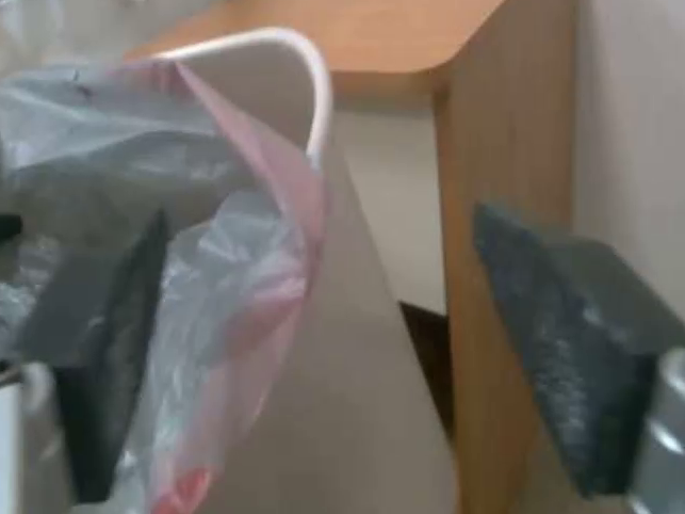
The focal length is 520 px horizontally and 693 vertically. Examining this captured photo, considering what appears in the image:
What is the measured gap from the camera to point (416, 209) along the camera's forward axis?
41.3 centimetres

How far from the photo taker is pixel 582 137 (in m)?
0.657

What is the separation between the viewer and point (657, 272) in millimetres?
678

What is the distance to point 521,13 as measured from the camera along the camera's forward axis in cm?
45.2

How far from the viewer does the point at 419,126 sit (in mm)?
380

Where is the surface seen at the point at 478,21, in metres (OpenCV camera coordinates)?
(0.099, -0.131, 0.390)

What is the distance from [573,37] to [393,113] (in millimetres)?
321

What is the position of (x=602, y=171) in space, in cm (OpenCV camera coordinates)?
(31.0, -7.9, 66.1)

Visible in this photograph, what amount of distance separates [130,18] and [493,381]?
0.540 meters

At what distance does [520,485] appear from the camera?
0.670 metres

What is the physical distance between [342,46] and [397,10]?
0.073 metres

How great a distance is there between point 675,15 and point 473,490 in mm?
413

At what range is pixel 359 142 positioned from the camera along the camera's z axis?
41.7 centimetres

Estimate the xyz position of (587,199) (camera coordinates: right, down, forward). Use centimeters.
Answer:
(30.4, -5.5, 68.8)

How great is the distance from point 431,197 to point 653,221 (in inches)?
15.48

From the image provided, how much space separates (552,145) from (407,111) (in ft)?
0.900

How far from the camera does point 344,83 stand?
0.380m

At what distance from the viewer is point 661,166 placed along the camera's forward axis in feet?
2.047
